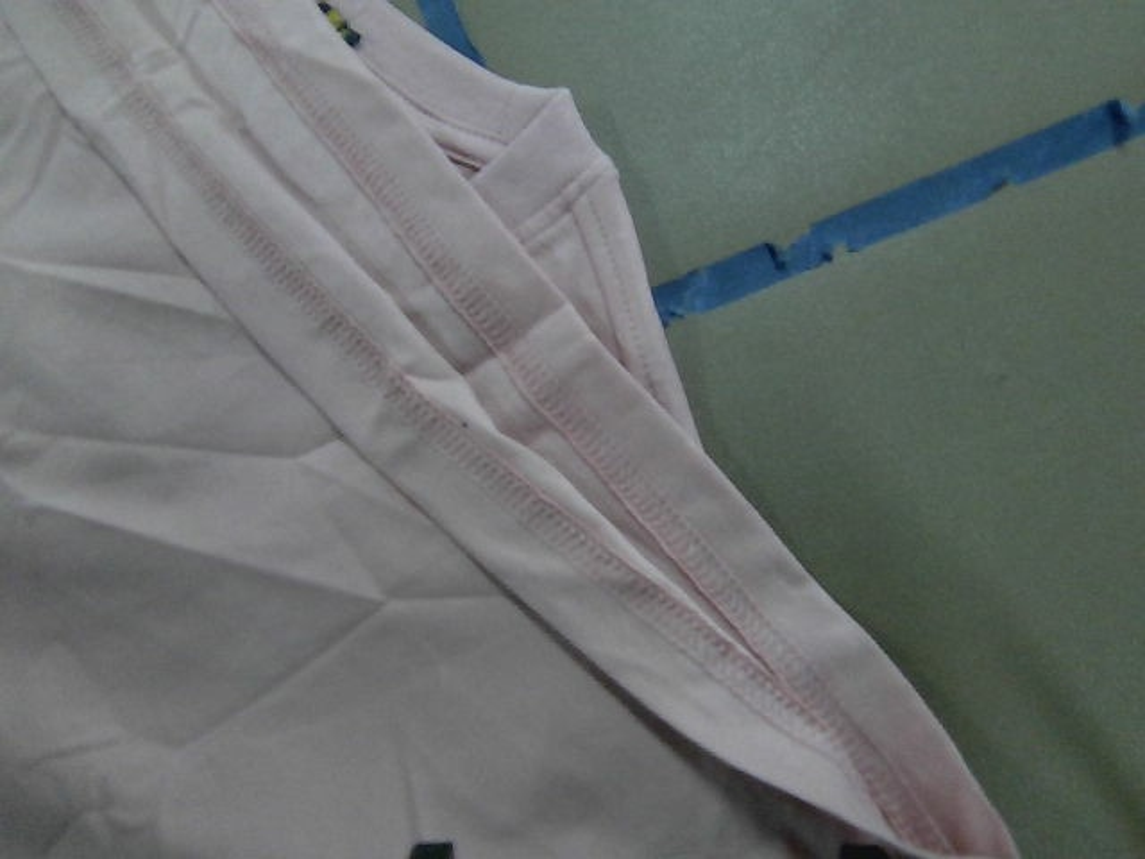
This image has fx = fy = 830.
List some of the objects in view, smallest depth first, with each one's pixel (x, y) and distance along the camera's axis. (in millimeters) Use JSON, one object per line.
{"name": "blue tape", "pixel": [1108, 126], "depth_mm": 179}
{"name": "light pink shirt", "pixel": [360, 496], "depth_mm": 187}

